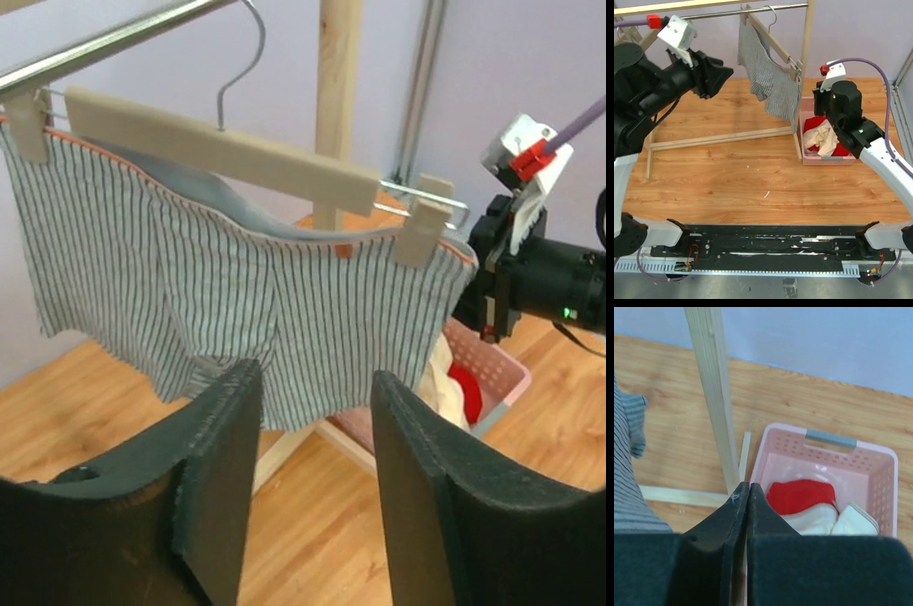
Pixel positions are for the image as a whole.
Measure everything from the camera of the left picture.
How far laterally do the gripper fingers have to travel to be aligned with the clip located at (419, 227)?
2.3 inches right

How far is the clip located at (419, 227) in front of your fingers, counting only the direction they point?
About 5.6 inches

